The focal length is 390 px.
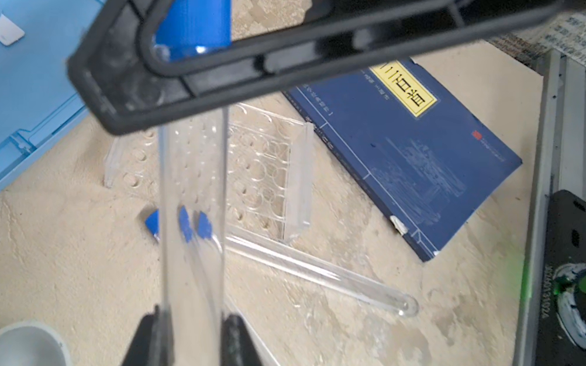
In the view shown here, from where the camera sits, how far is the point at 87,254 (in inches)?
9.01

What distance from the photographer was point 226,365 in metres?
0.08

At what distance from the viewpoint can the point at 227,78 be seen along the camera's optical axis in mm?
68

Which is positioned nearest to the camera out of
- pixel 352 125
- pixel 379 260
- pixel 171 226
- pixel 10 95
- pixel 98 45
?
pixel 98 45

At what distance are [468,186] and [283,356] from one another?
203mm

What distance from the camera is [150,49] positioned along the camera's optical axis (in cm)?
6.1

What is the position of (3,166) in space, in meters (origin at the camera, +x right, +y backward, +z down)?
(-0.185, -0.220, -0.007)

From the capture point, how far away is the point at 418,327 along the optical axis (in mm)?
309

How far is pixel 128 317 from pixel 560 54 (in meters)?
0.56

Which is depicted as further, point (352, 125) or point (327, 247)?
point (352, 125)

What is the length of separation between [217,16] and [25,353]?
19.7cm

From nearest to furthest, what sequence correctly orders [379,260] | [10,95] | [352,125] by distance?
[10,95], [379,260], [352,125]

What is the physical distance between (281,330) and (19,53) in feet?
0.85

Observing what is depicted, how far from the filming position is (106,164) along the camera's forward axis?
0.25 m

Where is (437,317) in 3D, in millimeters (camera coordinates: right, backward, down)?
(91, -319, 82)

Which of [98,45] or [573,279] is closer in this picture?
[98,45]

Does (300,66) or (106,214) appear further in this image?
(106,214)

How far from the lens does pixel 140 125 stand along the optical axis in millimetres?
65

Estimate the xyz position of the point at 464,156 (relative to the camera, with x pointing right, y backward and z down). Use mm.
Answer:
(136, -375, -25)

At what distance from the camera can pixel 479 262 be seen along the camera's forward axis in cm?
35.5

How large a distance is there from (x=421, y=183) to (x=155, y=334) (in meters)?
0.30

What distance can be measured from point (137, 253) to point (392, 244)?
18.7 centimetres

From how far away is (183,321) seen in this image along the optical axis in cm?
9.9
